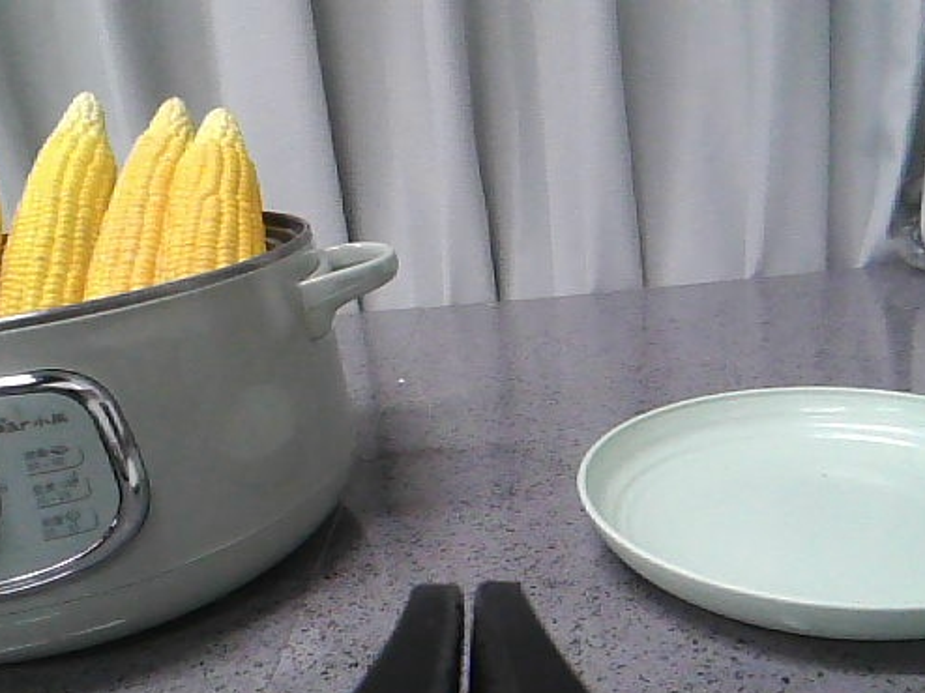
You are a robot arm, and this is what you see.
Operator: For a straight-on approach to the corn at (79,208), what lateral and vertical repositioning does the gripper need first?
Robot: Just 7 inches left and 0 inches up.
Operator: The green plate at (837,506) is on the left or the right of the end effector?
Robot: I'm going with right.
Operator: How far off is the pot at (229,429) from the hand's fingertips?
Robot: Something like 9 inches.
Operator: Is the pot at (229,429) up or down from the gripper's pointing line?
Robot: You'd move down.
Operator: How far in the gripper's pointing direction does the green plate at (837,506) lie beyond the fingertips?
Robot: 10 inches more.
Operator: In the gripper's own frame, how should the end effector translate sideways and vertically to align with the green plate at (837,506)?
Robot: You'd move 6 inches right and 4 inches down.
